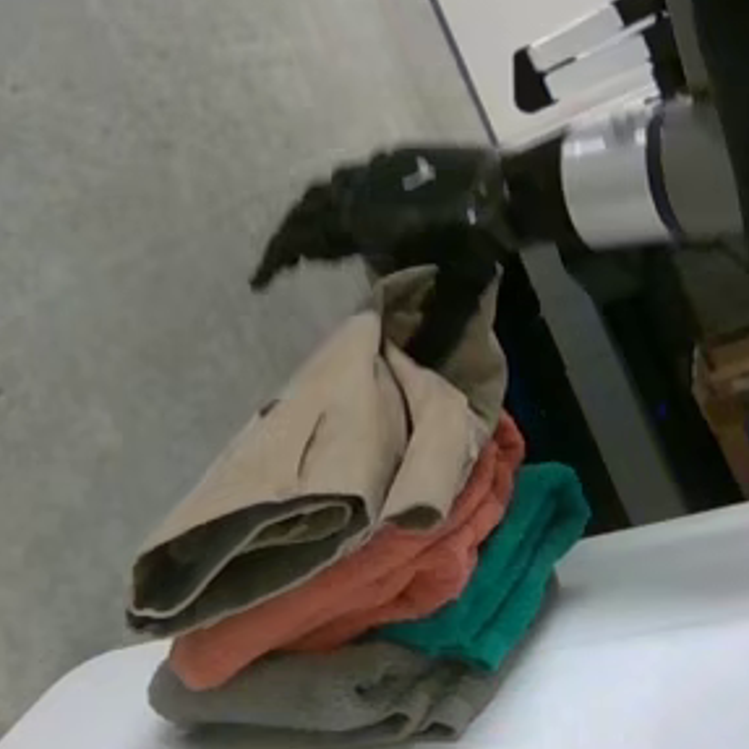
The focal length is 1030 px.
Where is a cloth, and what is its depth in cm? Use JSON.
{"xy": [408, 572], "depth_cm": 54.1}
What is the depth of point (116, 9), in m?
1.339
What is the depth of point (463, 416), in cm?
54.0
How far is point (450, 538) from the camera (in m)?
0.553
